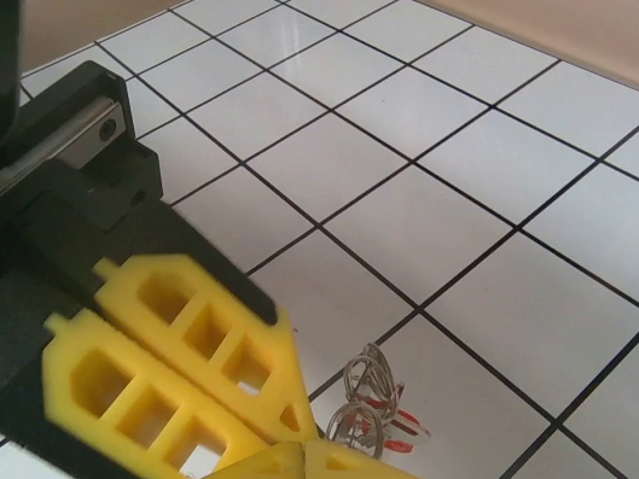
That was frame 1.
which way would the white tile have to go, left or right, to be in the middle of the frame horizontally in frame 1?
left
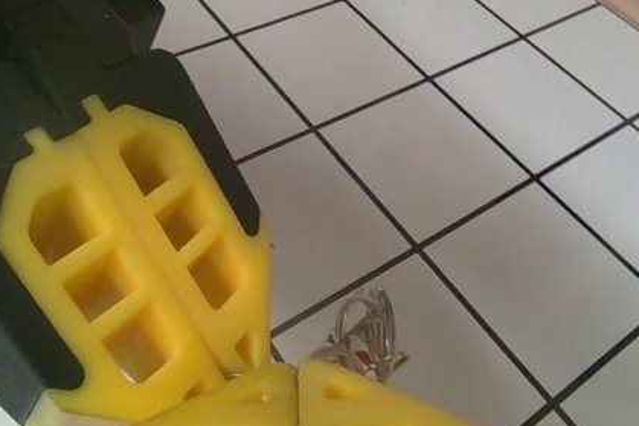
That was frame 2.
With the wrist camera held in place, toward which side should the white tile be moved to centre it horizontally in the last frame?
left
